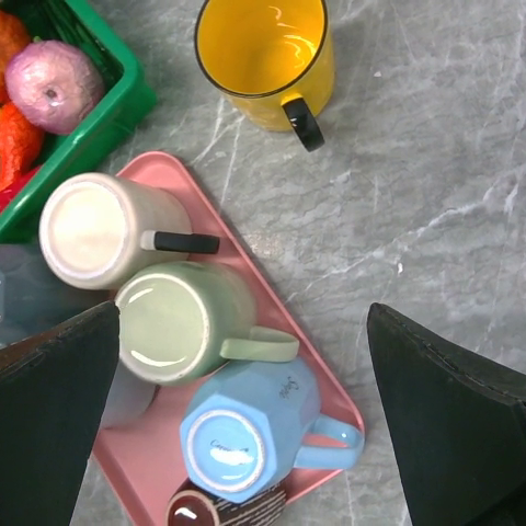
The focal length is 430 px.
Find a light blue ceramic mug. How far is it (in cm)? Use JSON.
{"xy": [246, 424], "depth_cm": 24.2}
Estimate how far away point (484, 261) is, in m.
0.32
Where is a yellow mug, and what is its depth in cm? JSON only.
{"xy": [263, 49], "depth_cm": 34.8}
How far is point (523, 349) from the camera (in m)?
0.31
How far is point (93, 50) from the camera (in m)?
0.39
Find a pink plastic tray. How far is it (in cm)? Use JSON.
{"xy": [141, 460], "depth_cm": 38.1}
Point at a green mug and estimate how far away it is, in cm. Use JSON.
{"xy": [187, 311], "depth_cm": 27.7}
